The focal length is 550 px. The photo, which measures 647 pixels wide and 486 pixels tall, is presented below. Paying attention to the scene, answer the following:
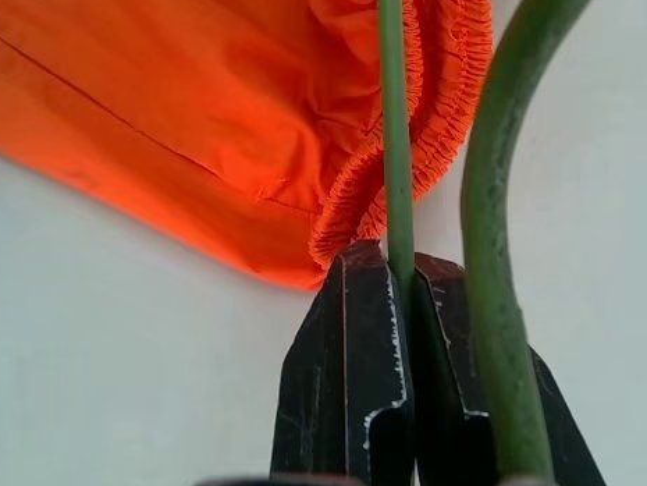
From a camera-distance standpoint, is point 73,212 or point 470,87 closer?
point 470,87

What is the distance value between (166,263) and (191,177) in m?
0.029

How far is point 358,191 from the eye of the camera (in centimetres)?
12.3

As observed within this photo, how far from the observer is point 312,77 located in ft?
0.609

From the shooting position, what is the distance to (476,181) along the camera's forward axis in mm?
61

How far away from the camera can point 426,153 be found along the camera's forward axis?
126 millimetres

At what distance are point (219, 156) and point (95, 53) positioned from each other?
0.055m

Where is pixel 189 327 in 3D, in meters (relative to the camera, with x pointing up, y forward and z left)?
(-0.027, 0.176, 0.042)

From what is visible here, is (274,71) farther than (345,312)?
Yes

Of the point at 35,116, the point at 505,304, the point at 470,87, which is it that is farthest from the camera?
the point at 35,116

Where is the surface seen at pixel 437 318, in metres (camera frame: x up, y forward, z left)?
(-0.009, 0.066, -0.014)

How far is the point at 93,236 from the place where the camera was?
0.586 feet

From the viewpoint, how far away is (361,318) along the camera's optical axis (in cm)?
6.6

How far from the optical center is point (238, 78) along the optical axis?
0.186 metres

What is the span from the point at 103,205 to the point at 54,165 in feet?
0.062

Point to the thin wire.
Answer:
(390, 106)

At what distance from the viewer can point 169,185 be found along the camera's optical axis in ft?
0.584
